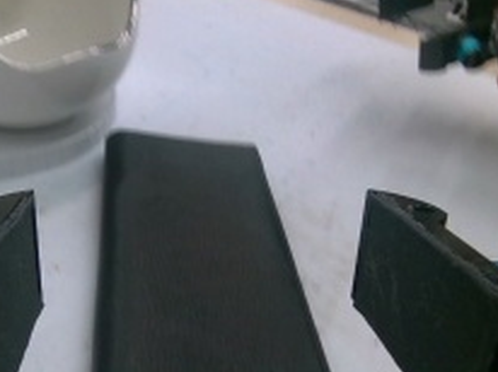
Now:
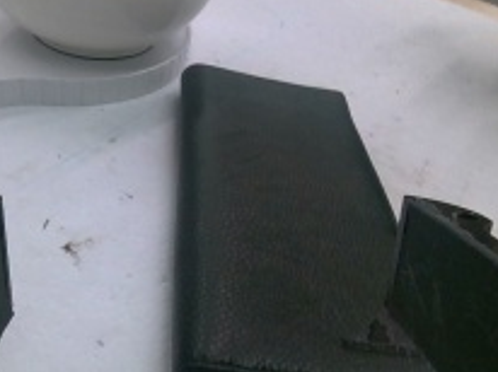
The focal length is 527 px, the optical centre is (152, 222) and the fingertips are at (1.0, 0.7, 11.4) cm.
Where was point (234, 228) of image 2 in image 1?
[146, 297]
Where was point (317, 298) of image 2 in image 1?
[219, 358]
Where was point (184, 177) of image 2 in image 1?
[103, 248]
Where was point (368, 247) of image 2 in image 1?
[270, 303]
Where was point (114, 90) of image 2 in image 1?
[42, 160]
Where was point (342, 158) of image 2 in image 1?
[251, 213]
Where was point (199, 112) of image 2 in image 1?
[120, 179]
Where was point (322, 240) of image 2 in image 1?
[227, 301]
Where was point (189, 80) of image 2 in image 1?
[112, 146]
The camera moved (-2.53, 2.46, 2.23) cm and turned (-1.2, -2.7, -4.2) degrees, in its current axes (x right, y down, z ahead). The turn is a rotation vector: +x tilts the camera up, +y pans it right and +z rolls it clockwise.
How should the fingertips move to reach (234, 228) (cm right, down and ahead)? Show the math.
In image 1: (146, 297)
Lens distortion: small
With the camera's turn undone = (146, 297) rotated by (1.2, 2.7, 4.2) degrees = (166, 286)
Disparity in x = 166 - 234 = -68 px
Pixels from centre = 166 - 152 = 14 px
Depth = (focal length * move right - pixels from centre * move ahead) / disparity = (527 * (-2.53) - 14 * 2.23) / (-68) = (-1333.31 - 31.22) / (-68) = -1364.53 / (-68) = 20.1 cm
Right of the camera = (x - centre x) * depth / focal length = (234 - 152) * 20.1 / 527 = 3.1 cm
Down from the camera = (y - centre y) * depth / focal length = (228 - 222) * 20.1 / 527 = 0.2 cm
From the fingertips = (right, down, depth) - fingertips = (3.1, 0.2, 20.1) - (1.0, 0.7, 11.4) = (2.1, -0.5, 8.7) cm
Between the fingers? no
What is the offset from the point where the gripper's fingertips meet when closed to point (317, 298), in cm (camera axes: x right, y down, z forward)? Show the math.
In image 1: (219, 358)
Lens distortion: small
With the camera's turn undone = (219, 358) rotated by (1.2, 2.7, 4.2) degrees = (234, 353)
Disparity in x = 234 - 317 = -83 px
Pixels from centre = 234 - 152 = 82 px
Depth = (focal length * move right - pixels from centre * move ahead) / disparity = (527 * (-2.53) - 82 * 2.23) / (-83) = (-1333.31 - 182.86) / (-83) = -1516.17 / (-83) = 18.3 cm
Right of the camera = (x - centre x) * depth / focal length = (317 - 152) * 18.3 / 527 = 5.7 cm
Down from the camera = (y - centre y) * depth / focal length = (298 - 222) * 18.3 / 527 = 2.6 cm
From the fingertips = (right, down, depth) - fingertips = (5.7, 2.6, 18.3) - (1.0, 0.7, 11.4) = (4.7, 1.9, 6.9) cm
Between the fingers? no
